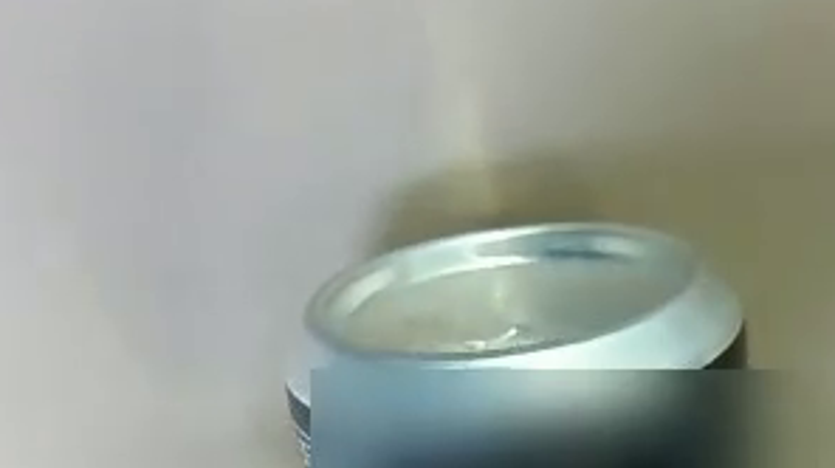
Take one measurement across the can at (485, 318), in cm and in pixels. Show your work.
Real size ~ 4.4 cm
Endpoints: (312, 350), (714, 277)
Apparent size = sqrt((714 - 312)**2 + (350 - 277)**2) = 409 px
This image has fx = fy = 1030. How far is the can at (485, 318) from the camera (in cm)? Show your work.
Distance = focal length * real size / apparent size = 1030 * 4.4 / 409 = 11.1 cm
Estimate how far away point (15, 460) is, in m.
0.157
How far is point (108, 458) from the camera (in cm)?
15.6
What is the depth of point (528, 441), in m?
0.097
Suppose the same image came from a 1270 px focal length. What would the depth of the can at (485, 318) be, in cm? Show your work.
Distance = focal length * real size / apparent size = 1270 * 4.4 / 409 = 13.7 cm
